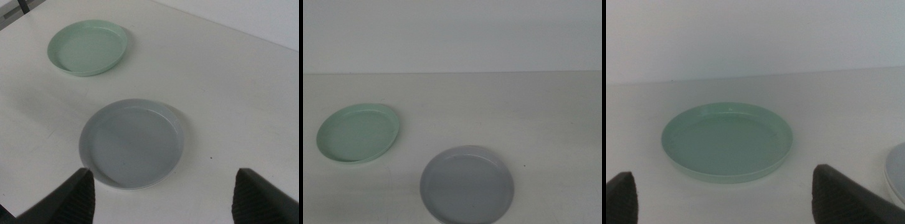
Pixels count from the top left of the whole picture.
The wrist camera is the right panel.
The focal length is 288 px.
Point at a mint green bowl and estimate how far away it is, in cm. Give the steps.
Position in the image: (727, 142)
Edge pixels: (661, 143), (792, 143)
Size in pixels = 792 - 661 = 131 px
Physical size ≈ 18.1 cm
Depth = focal length * physical size / size in pixels = 288 * 18.1 / 131 = 39.8 cm
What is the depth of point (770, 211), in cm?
30.9
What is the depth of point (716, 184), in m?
0.35
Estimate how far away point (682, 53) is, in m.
0.60
